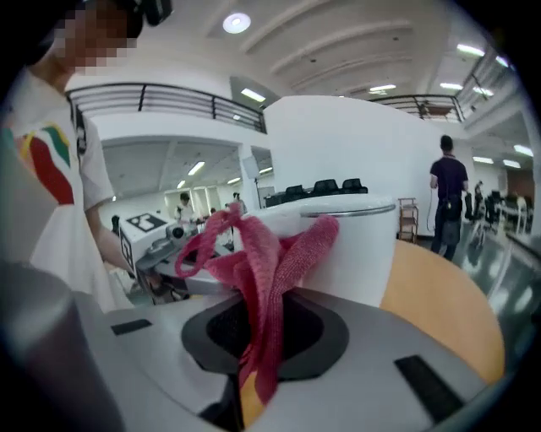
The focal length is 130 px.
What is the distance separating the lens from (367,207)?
0.138 metres

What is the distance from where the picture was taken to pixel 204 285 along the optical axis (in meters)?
0.112

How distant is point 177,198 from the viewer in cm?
496.6

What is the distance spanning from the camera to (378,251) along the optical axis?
12.9cm

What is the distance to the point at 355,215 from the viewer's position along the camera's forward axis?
0.429 ft

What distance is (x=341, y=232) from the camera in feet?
0.446

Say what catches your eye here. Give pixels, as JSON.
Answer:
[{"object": "cloth", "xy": [264, 262]}, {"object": "person", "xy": [447, 203]}]
